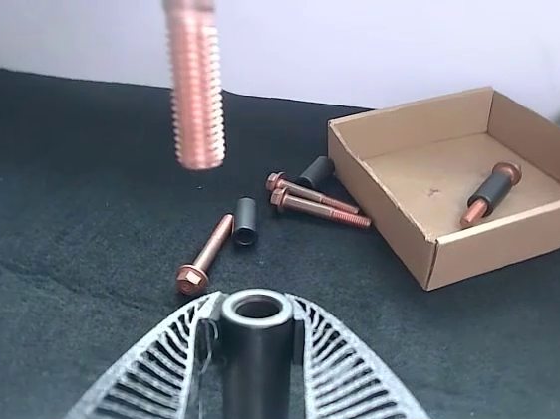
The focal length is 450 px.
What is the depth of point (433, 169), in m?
0.363
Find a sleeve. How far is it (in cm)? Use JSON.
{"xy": [256, 373], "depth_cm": 12.0}
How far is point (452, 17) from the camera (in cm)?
40.1
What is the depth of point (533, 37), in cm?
38.8
